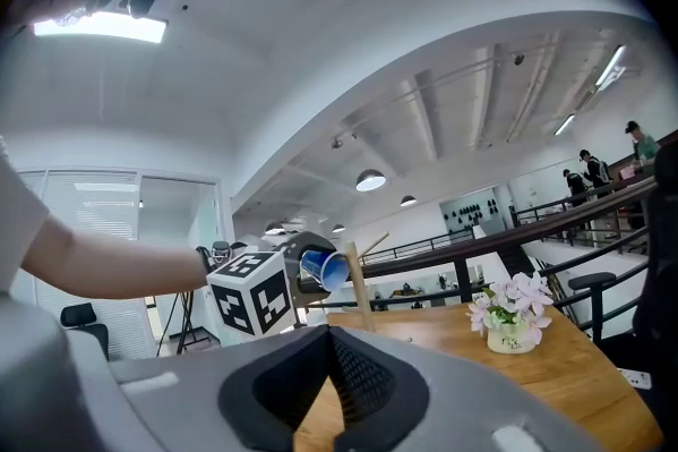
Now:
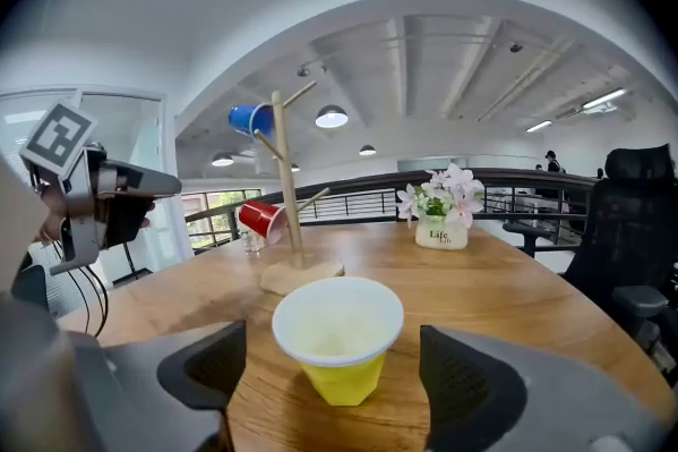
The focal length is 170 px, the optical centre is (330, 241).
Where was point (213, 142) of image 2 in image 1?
[265, 212]
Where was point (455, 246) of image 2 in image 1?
[526, 350]
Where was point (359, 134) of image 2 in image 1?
[397, 187]
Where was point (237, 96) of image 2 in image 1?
[283, 173]
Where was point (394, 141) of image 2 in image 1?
[432, 186]
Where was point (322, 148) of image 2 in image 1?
[365, 206]
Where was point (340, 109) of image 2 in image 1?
[377, 172]
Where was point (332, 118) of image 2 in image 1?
[371, 181]
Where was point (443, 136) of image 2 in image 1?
[478, 169]
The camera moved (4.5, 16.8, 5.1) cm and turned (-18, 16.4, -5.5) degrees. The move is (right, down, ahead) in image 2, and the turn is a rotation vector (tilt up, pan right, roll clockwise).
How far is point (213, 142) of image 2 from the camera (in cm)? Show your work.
Same point in image 1: (265, 212)
Lens distortion: too large to triangulate
Depth ≈ 379.4 cm
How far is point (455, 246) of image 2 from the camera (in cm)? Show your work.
Same point in image 1: (526, 350)
Lens distortion: too large to triangulate
Depth ≈ 32.4 cm
